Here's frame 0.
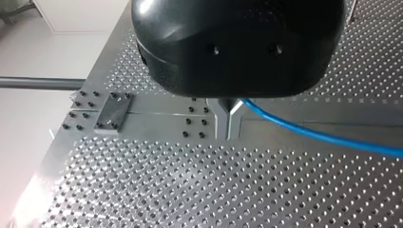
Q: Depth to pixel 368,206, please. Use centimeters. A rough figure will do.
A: 42
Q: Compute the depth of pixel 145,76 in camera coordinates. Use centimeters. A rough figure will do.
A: 64
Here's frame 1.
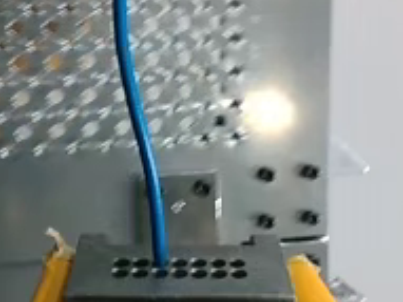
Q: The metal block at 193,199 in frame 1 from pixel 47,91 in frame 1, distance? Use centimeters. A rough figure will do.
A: 11
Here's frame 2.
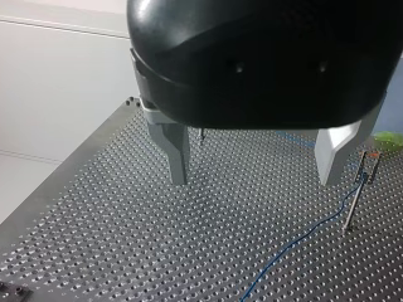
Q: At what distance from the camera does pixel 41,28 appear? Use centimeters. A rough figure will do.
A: 159
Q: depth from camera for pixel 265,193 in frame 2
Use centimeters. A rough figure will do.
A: 78
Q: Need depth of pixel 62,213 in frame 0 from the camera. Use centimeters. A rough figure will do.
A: 46
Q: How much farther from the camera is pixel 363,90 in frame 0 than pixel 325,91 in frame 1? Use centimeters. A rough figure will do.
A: 14
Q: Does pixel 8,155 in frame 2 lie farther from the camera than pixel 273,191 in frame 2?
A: Yes.
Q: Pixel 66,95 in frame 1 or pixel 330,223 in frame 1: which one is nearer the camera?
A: pixel 66,95 in frame 1
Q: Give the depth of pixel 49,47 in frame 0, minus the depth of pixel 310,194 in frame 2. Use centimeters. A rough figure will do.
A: 114
